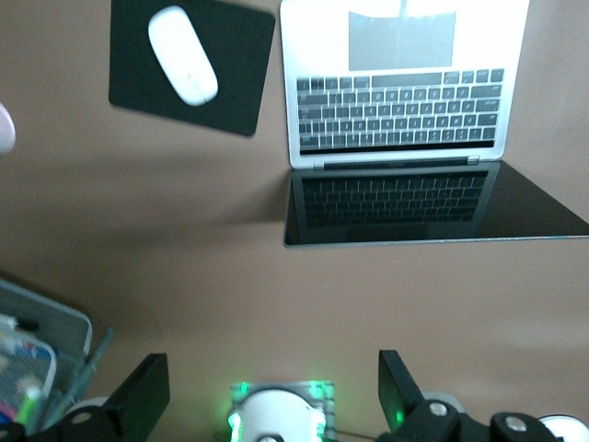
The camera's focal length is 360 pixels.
What distance separates the spot at pixel (559, 221) from the spot at pixel (207, 92)?
1: 267 millimeters 2: 101 millimeters 3: 434 millimeters 4: 164 millimeters
3
What distance separates the spot at pixel (548, 365) from the spot at pixel (133, 157)?
1: 787 millimeters 2: 4138 millimeters 3: 1368 millimeters 4: 2380 millimeters
1
What distance separates the spot at pixel (534, 33) from the spot at pixel (479, 181)?
1: 116 millimeters 2: 201 millimeters
2
Please compare the spot at pixel (207, 92) and the spot at pixel (548, 365) and say which is nearer to the camera.
1: the spot at pixel (548, 365) 2: the spot at pixel (207, 92)
2
For this image, determine the depth of the spot at pixel (534, 33).
1: 232 millimeters 2: 450 millimeters 3: 62 millimeters 4: 120 millimeters
2
From where the camera stands, is the spot at pixel (479, 181) or the spot at pixel (559, 221) closer?
1: the spot at pixel (559, 221) 2: the spot at pixel (479, 181)
1
I want to know how far the spot at pixel (252, 113) is from the camera.
1: 856 millimeters 2: 494 millimeters 3: 1483 millimeters
2
If I'm looking through this camera, how far away is the spot at pixel (133, 157)?
1: 1212 millimeters 2: 521 millimeters 3: 794 millimeters
2
